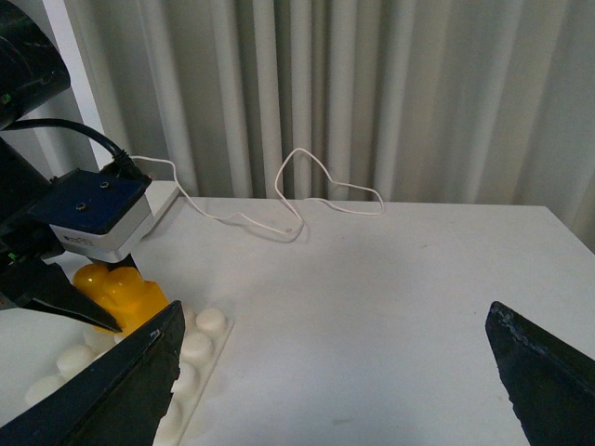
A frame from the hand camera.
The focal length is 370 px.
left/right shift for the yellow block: Left by 5.3 in.
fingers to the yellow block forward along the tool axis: 5.1 in.
